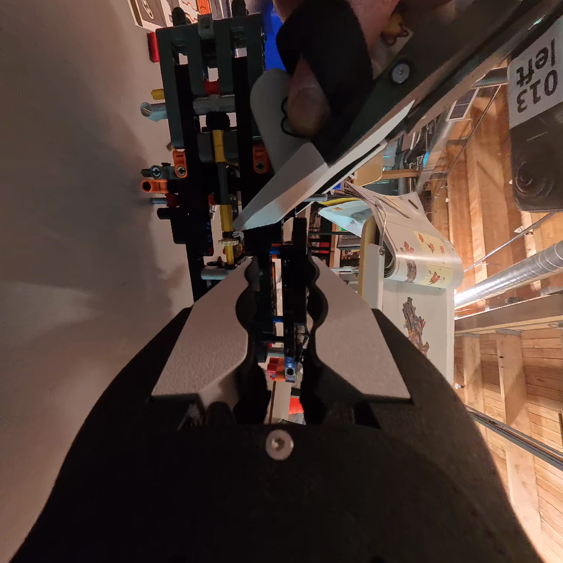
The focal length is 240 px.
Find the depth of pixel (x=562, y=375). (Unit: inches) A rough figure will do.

Approximately 116 in.

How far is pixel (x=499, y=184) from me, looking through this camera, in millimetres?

Approximately 4185 mm.

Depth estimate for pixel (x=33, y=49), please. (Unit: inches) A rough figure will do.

Approximately 4 in.

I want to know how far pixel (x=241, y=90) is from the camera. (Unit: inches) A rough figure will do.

Approximately 5 in.

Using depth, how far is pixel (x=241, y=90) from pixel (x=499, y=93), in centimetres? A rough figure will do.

Approximately 668 cm.

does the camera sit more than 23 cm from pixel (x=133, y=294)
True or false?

False.

